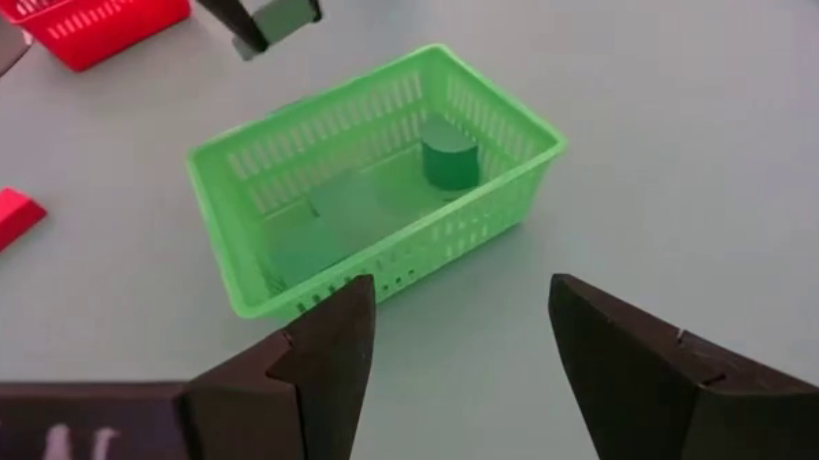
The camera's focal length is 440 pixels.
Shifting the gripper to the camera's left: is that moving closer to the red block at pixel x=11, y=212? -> yes
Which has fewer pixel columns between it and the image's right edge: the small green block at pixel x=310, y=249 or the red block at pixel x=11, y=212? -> the small green block
